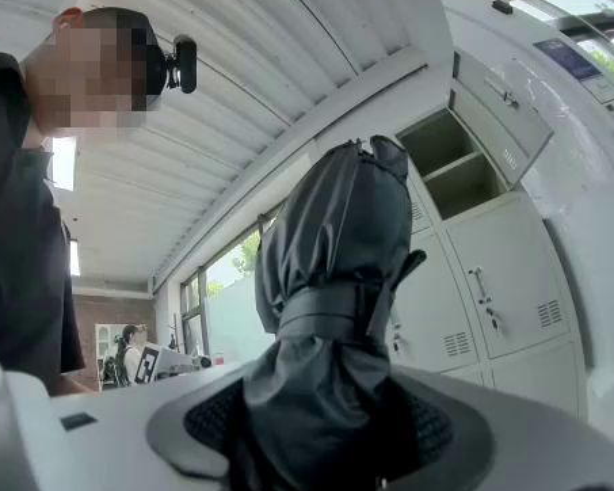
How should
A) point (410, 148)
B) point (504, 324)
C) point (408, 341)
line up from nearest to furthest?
point (504, 324), point (408, 341), point (410, 148)

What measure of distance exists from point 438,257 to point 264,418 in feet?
2.178

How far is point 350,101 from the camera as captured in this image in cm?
141.9

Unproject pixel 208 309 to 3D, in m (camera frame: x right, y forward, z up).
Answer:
(-1.437, 2.733, -0.899)

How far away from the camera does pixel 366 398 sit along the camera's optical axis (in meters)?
0.073

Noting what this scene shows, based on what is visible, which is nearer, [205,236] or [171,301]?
[205,236]

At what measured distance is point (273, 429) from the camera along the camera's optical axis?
6.5 cm

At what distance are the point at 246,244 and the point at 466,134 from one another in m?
2.350

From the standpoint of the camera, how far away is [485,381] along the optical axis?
1.276ft

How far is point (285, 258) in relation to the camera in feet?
0.359

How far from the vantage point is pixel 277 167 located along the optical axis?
1.890 meters

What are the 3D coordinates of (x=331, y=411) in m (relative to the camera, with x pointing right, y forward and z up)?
(0.009, 0.066, -0.066)

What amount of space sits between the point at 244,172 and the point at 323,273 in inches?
85.99

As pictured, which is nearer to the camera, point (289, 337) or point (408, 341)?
point (289, 337)

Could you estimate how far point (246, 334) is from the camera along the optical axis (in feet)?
7.037

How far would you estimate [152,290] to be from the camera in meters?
3.567

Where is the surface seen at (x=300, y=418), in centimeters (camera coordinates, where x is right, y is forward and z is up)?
(-0.4, 6.6, -6.9)

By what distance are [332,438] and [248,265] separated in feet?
7.999

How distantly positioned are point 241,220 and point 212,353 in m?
1.866

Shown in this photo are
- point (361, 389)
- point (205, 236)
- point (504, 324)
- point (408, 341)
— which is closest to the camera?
point (361, 389)

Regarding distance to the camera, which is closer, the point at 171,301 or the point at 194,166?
the point at 194,166

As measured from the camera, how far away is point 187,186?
2.029 meters

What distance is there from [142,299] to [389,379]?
15.615 feet
